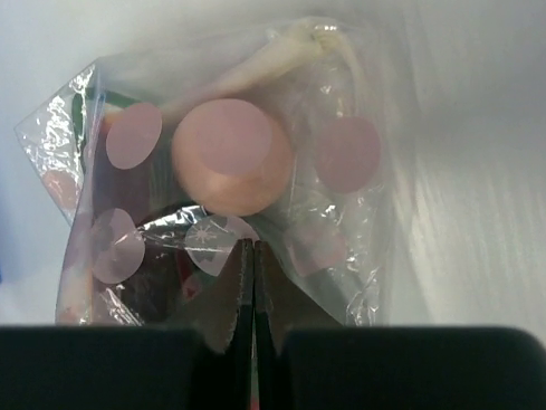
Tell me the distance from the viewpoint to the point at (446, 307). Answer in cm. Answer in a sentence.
From where the picture was taken, the point at (446, 307) is about 19 cm away.
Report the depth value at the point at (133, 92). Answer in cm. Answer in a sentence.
From where the picture was taken, the point at (133, 92) is about 21 cm away.
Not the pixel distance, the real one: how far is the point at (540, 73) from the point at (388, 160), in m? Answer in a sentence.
From the point at (540, 73) to the point at (388, 160) it is 0.06 m.
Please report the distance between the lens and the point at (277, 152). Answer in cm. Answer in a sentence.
Measured from the camera, the point at (277, 152) is 16 cm away.
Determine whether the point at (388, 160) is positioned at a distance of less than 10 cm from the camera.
No
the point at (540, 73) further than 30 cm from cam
No
